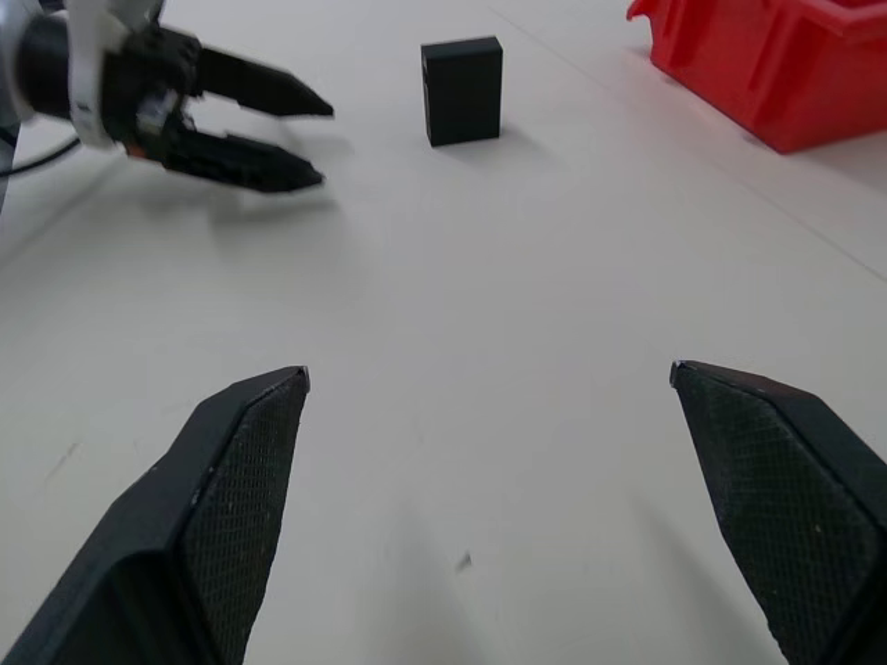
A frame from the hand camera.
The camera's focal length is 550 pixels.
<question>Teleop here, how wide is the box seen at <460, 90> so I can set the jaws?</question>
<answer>4.6 cm</answer>
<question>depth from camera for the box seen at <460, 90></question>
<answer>31.5 cm</answer>
